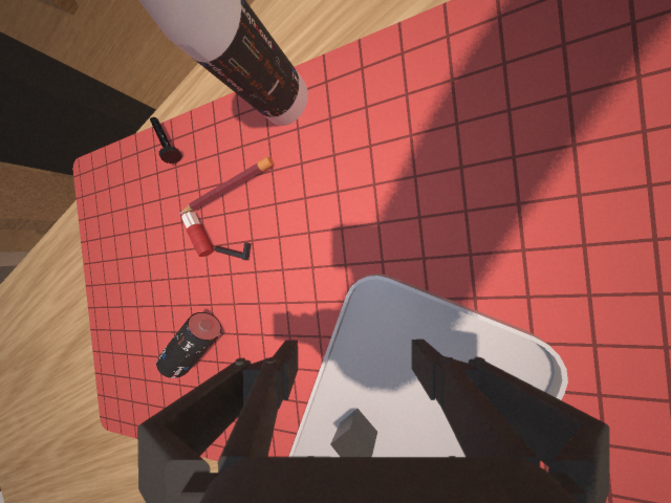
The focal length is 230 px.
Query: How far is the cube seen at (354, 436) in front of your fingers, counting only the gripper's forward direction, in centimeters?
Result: About 1.8 centimeters, forward only.
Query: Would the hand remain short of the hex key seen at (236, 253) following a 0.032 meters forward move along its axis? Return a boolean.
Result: True
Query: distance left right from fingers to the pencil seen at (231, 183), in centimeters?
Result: Estimate: 10.9 centimeters to the left.
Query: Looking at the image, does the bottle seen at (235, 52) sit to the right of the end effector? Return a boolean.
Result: False
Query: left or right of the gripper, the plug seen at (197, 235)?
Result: The answer is left.
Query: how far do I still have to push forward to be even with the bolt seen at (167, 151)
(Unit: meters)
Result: Something like 0.084 meters.
